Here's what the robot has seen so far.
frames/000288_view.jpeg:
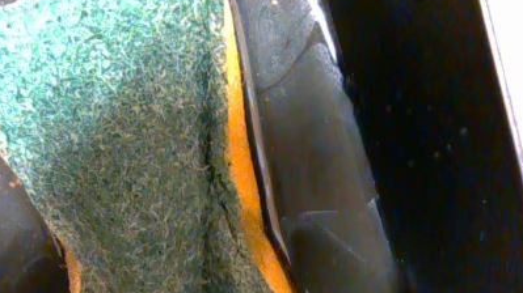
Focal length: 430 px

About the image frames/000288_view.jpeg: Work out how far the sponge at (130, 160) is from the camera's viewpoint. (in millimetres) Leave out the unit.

85

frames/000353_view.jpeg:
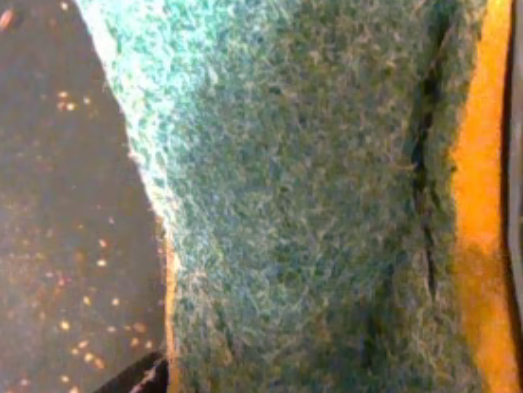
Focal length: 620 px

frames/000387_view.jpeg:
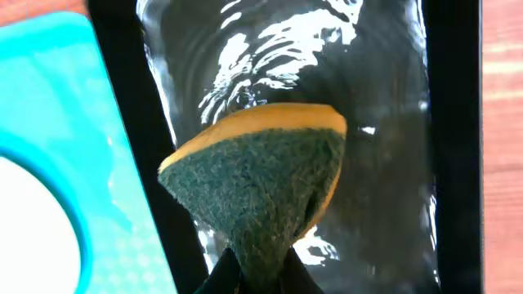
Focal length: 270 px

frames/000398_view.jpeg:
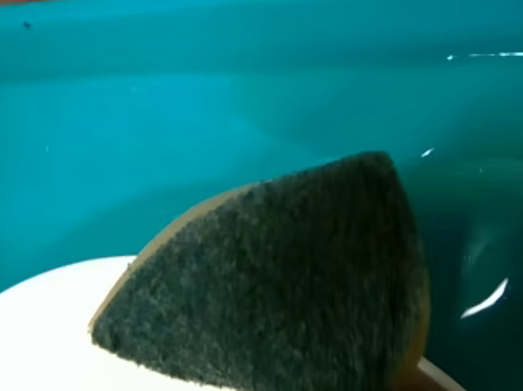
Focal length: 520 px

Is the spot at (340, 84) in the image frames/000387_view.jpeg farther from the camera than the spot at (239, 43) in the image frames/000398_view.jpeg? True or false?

true

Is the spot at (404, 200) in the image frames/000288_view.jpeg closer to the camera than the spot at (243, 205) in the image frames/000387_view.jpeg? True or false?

false

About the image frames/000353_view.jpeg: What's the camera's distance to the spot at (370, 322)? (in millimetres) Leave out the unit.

92

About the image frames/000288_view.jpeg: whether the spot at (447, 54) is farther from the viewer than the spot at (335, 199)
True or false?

false

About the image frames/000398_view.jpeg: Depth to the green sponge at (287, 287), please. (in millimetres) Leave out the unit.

77

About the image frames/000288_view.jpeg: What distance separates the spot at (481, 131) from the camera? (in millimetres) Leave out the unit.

70

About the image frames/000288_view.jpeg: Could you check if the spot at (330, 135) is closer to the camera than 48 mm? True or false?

false

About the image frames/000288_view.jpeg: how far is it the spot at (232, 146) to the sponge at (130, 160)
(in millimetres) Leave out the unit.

23

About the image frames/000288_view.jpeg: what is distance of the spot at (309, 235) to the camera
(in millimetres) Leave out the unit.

106

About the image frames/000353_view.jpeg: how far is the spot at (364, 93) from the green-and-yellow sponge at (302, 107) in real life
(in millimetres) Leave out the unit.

9

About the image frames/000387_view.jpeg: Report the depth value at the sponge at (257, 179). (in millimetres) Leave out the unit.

74

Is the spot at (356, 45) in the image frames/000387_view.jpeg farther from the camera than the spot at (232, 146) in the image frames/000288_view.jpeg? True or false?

true

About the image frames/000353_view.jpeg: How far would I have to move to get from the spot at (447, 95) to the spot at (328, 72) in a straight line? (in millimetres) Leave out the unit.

17

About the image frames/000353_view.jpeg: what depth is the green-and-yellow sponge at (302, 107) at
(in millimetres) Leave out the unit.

86

